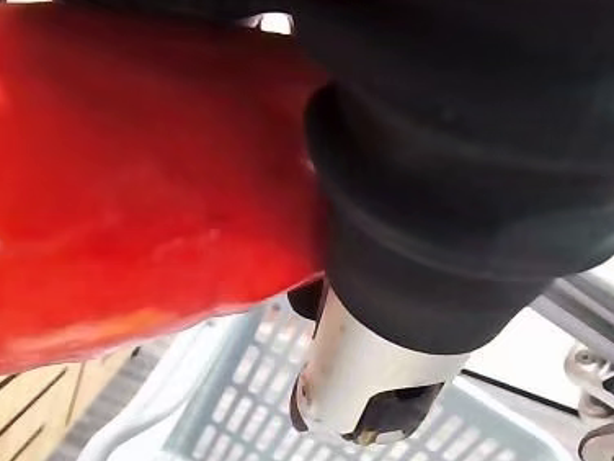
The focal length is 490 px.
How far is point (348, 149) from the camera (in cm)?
6.5
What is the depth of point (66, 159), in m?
0.067
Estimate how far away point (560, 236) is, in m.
0.061
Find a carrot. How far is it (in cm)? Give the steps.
Position in the image: (31, 183)
Edge pixels: (9, 373), (50, 4)
Apparent span = √((50 - 9)² + (373 - 4)²) = 371 px
Real span ≈ 5.2 cm
Distance from the camera = focal length × real span / apparent span = 490 × 5.2 / 371 = 6.9 cm
